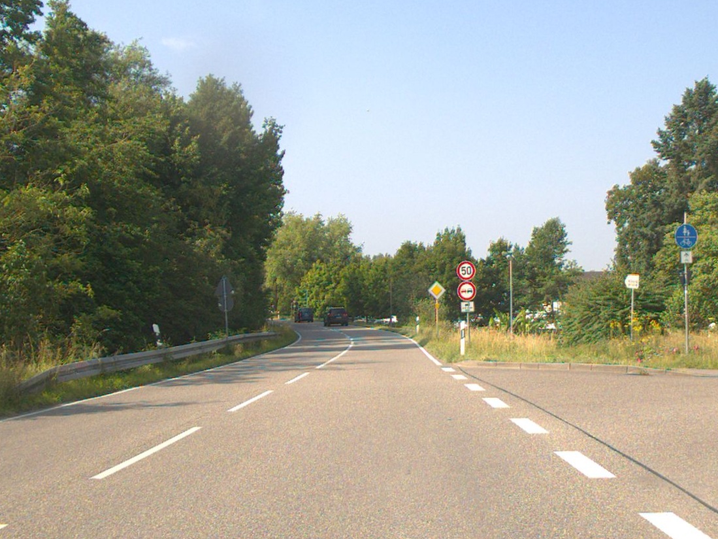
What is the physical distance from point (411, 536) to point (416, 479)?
7.32 ft

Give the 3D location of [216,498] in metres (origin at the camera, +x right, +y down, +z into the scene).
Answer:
(-1.10, 1.68, 8.14)

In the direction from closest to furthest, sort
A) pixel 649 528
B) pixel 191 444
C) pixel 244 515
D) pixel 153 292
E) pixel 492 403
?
1. pixel 649 528
2. pixel 244 515
3. pixel 191 444
4. pixel 492 403
5. pixel 153 292

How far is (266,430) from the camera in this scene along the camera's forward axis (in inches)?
501

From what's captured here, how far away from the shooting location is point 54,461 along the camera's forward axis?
1068cm

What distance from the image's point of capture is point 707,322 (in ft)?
115

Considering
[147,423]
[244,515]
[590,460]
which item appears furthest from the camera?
[147,423]

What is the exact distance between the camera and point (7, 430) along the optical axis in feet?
46.7

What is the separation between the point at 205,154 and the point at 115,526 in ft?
212

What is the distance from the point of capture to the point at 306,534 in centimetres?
683

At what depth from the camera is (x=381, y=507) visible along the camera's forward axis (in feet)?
24.9

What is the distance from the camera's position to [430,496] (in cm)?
793

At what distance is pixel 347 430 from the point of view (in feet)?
40.7

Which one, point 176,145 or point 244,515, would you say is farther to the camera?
point 176,145

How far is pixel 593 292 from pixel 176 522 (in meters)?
32.2

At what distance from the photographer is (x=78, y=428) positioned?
13.9 m

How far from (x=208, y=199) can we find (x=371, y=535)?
5797 centimetres

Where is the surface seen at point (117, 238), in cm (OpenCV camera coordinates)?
(-1008, -124, 4464)

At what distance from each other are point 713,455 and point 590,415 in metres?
3.59

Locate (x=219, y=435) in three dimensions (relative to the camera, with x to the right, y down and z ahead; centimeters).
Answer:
(-162, 184, 1232)

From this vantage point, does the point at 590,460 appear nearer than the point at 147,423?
Yes

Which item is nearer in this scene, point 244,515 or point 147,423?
point 244,515

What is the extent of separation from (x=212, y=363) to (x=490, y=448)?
68.7 feet
